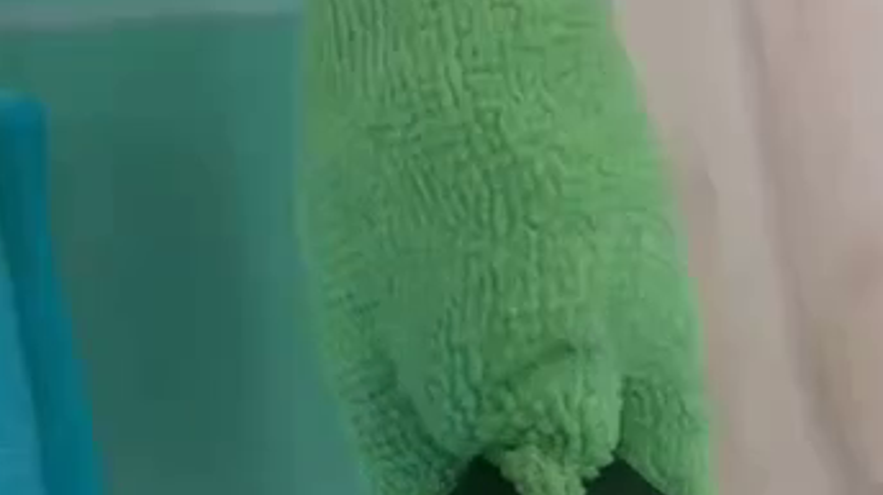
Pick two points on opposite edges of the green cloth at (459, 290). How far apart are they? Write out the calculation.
Physical size ≈ 4.7 cm
Edge pixels: (320, 318), (680, 248)
Size in the image = sqrt((680 - 320)^2 + (318 - 248)^2) = 367 px
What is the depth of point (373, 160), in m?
0.104
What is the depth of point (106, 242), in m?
0.192
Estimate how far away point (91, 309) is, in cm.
19.0
